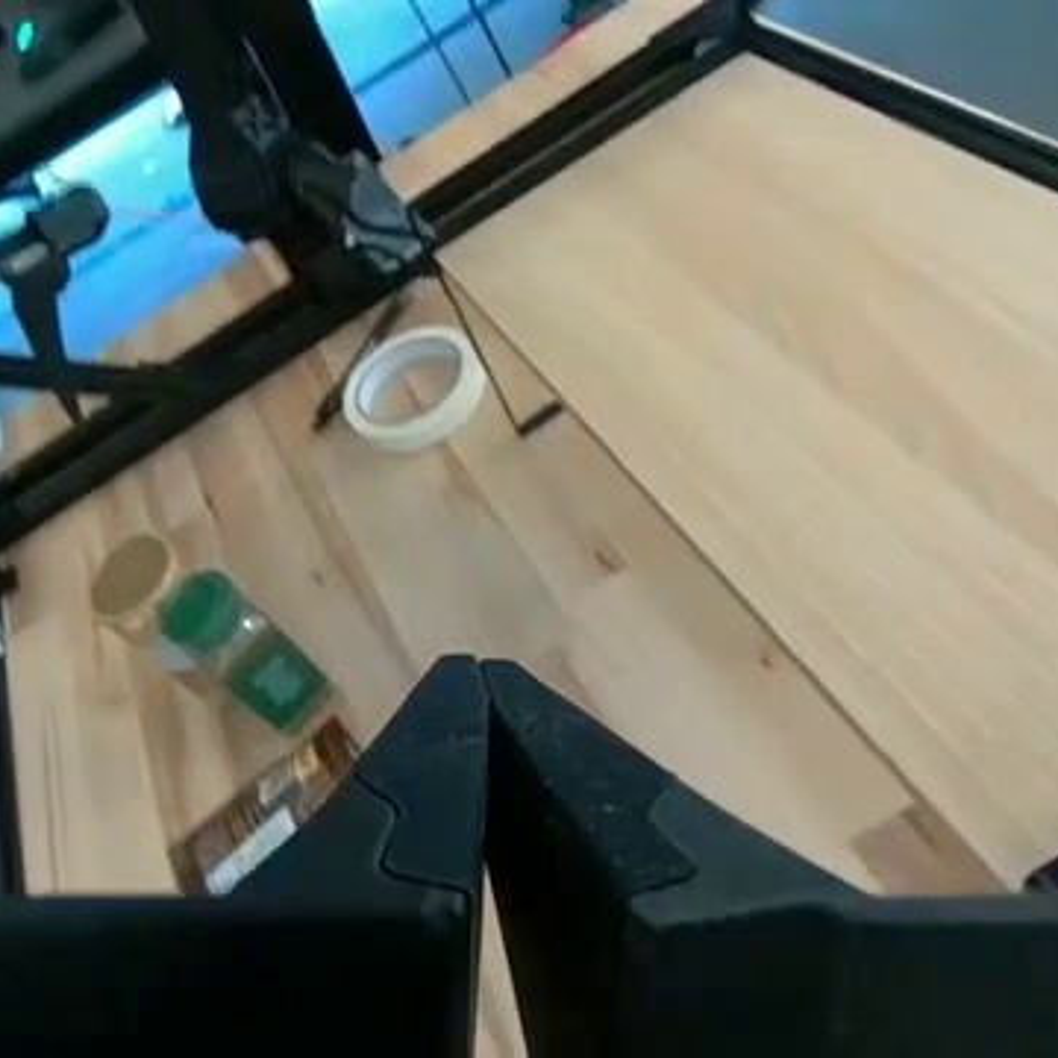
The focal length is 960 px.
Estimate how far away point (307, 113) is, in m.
1.009
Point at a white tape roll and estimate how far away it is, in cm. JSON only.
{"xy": [415, 348], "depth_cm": 69.6}
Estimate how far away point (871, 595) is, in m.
0.306
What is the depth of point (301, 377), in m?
0.751
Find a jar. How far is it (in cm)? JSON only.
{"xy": [218, 630], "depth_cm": 48.4}
